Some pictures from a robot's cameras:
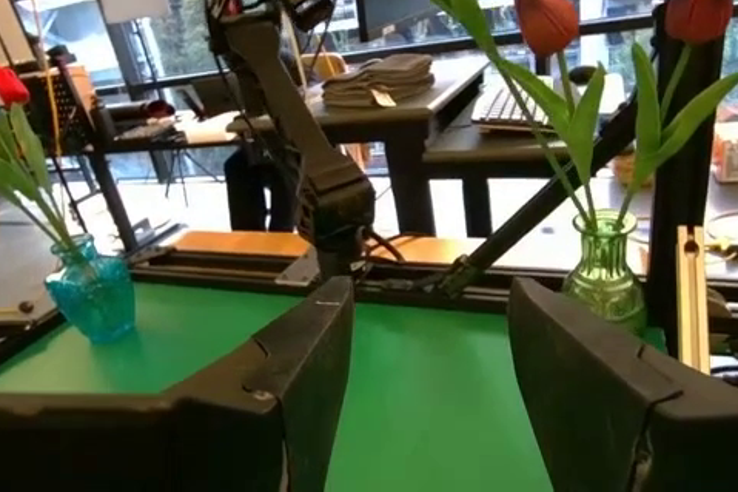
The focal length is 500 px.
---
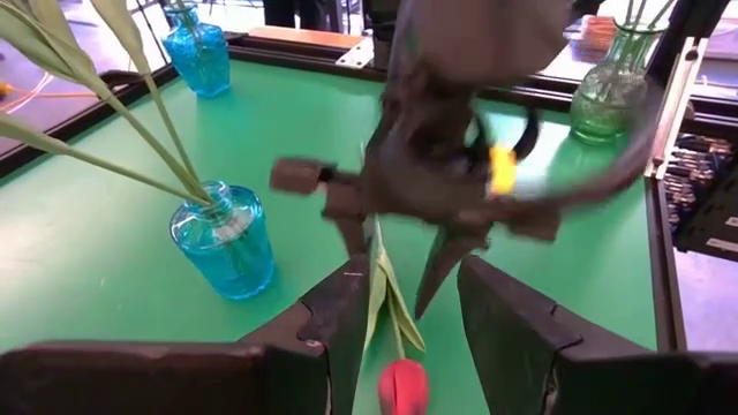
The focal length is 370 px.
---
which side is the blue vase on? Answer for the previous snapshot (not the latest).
left
